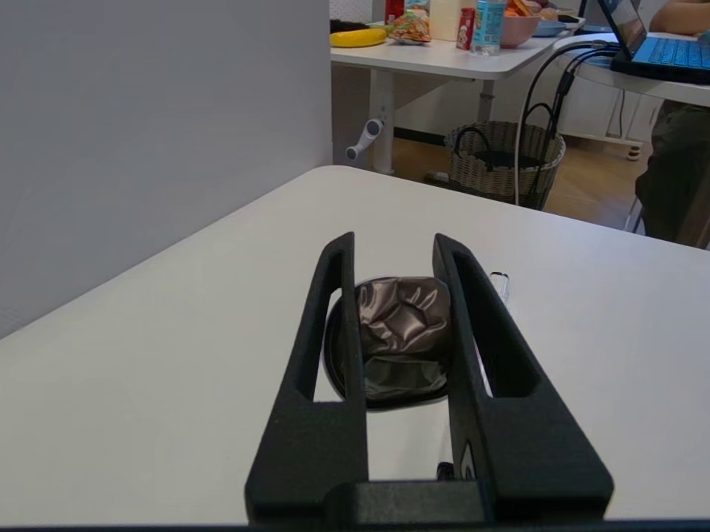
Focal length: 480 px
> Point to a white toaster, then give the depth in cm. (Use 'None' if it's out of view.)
None
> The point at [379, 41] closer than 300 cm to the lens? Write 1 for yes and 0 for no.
1
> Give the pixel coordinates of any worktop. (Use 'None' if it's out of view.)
[659, 355]
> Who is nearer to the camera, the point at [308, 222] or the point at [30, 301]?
point at [30, 301]
